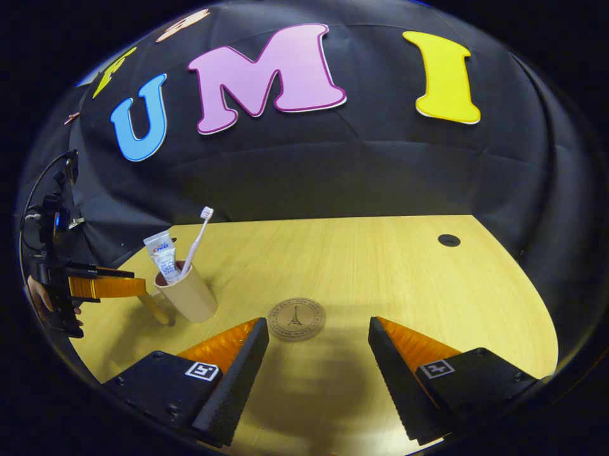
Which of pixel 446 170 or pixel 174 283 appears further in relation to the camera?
pixel 446 170

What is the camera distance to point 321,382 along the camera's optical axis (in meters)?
0.174

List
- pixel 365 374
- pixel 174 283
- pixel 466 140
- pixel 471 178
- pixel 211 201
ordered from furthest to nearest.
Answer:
pixel 211 201 > pixel 471 178 > pixel 466 140 > pixel 174 283 > pixel 365 374

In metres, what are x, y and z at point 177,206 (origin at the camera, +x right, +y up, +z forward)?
(-0.462, 0.093, 0.641)

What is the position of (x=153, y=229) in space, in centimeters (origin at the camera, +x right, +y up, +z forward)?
(-65.3, -0.1, 70.6)

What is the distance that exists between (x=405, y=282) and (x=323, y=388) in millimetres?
228

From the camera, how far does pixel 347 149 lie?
42.3cm

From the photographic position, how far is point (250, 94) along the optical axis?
35.2 centimetres

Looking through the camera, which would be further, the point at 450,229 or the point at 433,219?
the point at 433,219

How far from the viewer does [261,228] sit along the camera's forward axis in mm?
583

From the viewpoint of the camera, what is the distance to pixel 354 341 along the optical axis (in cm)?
22.3

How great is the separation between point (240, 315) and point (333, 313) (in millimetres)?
152

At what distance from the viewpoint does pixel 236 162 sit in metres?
0.487

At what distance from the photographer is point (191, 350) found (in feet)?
0.281

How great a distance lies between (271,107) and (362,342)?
51.7 centimetres

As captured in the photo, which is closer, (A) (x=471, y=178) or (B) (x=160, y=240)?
(B) (x=160, y=240)

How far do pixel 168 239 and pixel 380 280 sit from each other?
1.154 ft

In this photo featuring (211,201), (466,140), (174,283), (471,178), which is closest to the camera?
(174,283)

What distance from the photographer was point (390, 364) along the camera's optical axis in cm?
8.3

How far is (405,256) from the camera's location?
365 mm

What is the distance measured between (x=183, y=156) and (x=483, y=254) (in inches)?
31.51

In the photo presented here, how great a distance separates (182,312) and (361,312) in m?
0.284

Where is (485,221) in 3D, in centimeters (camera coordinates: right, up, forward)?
(52.7, 2.6, 42.4)
